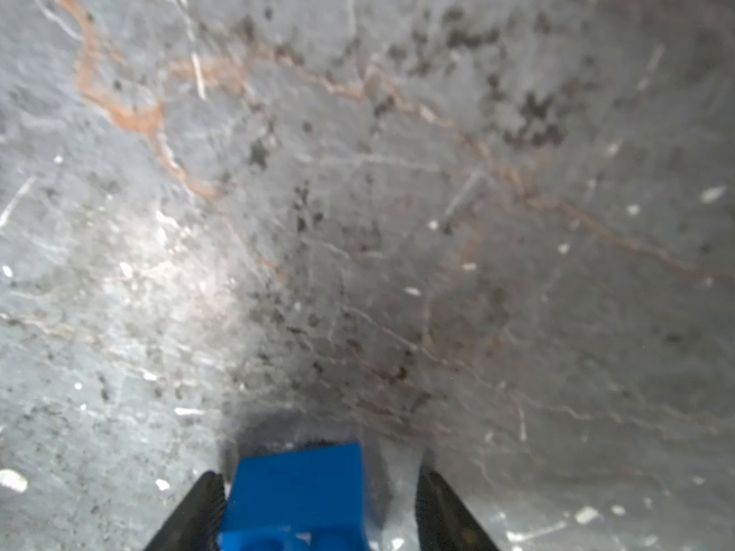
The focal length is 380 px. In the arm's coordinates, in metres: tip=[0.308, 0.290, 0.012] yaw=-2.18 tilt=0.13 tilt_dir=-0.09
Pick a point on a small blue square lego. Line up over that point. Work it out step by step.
Small blue square lego: at (297, 527)
Spot straight below the gripper: (329, 489)
Gap right in the image ~ -0.006 m
Gap up in the image ~ 0.002 m
Image right, in the arm's axes = (cos(yaw), sin(yaw)) = (cos(-2.18), sin(-2.18)) = (-0.572, -0.820)
Image up, in the arm's axes = (-sin(yaw), cos(yaw)) = (0.820, -0.572)
Move = gap right * image right + gap up * image up = -0.006 * (-0.572, -0.820) + 0.002 * (0.820, -0.572) = (0.005, 0.004) m
Target = tip + move = (0.308, 0.290) + (0.005, 0.004) = (0.313, 0.294) m
Distance to move = sqrt(0.005**2 + 0.004**2) = 0.006 m
Lined up before the move (within 0.02 m)? 0.006 < 0.02, so yes
